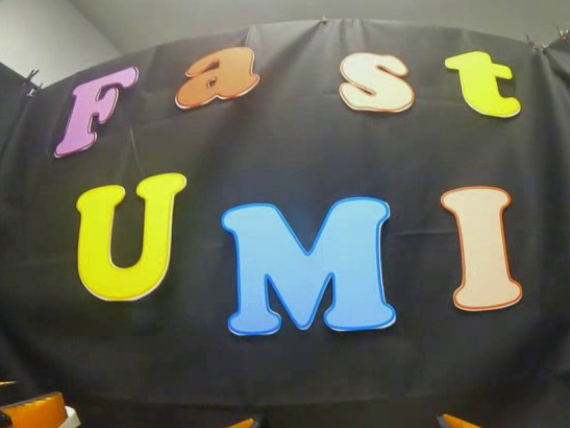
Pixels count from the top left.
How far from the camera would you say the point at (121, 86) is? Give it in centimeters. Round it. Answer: 89 cm
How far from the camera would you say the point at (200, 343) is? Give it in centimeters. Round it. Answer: 66 cm
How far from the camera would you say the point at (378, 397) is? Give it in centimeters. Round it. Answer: 57 cm
